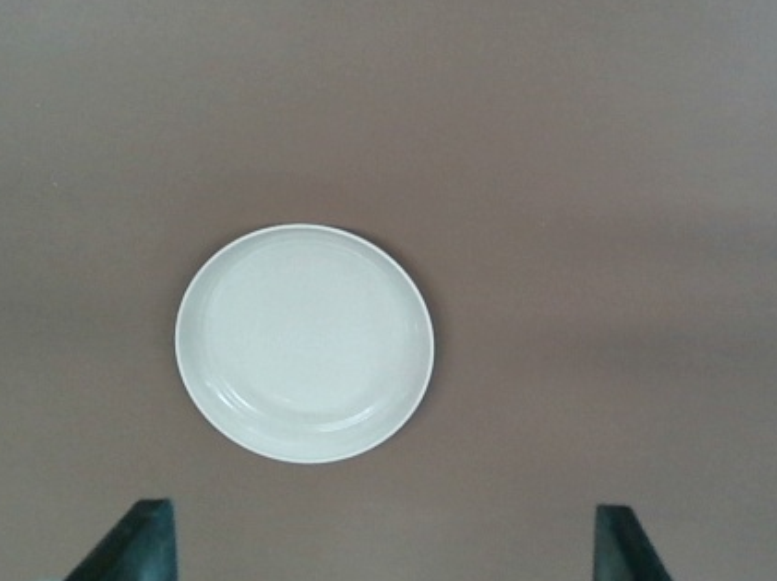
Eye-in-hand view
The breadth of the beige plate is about 19.9 cm.
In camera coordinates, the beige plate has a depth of 57.1 cm.
